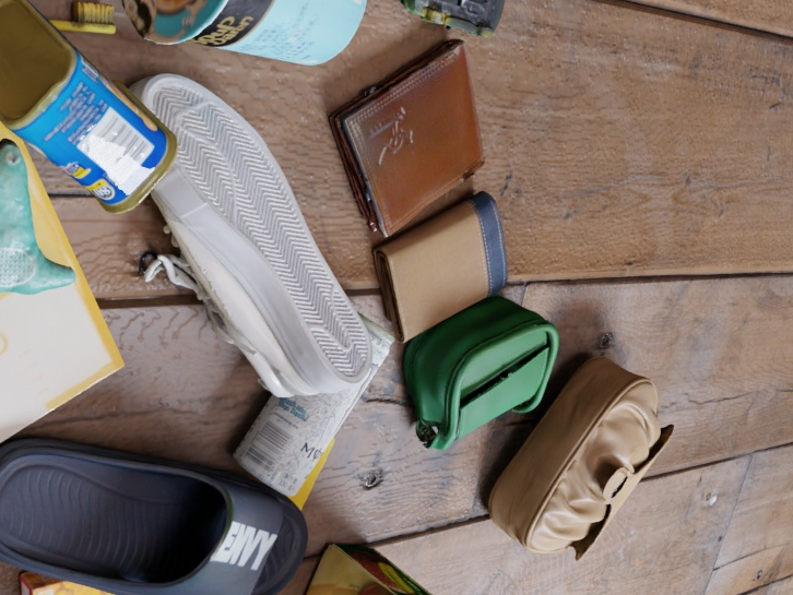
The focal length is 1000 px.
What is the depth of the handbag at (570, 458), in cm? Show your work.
Edge pixels: (644, 376), (522, 545)
Physical size parallel to the image plane ≈ 20.8 cm
Size in the image = √((644 − 522)² + (545 − 376)²) = 208 px
Depth = focal length × physical size ÷ size in the image = 1000 × 20.8 ÷ 208 = 100.0 cm
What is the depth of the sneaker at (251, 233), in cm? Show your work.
Edge pixels: (154, 74), (333, 393)
Physical size parallel to the image plane ≈ 24.4 cm
Size in the image = √((333 − 154)² + (393 − 74)²) = 366 px
Depth = focal length × physical size ÷ size in the image = 1000 × 24.4 ÷ 366 = 66.7 cm
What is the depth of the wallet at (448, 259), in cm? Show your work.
Edge pixels: (383, 298), (503, 234)
Physical size parallel to the image plane ≈ 11.1 cm
Size in the image = √((503 − 383)² + (298 − 234)²) = 136 px
Depth = focal length × physical size ÷ size in the image = 1000 × 11.1 ÷ 136 = 81.6 cm
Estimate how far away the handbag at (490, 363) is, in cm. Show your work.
Edge pixels: (409, 397), (558, 331)
Physical size parallel to the image plane ≈ 14.2 cm
Size in the image = √((558 − 409)² + (397 − 331)²) = 163 px
Depth = focal length × physical size ÷ size in the image = 1000 × 14.2 ÷ 163 = 87.1 cm
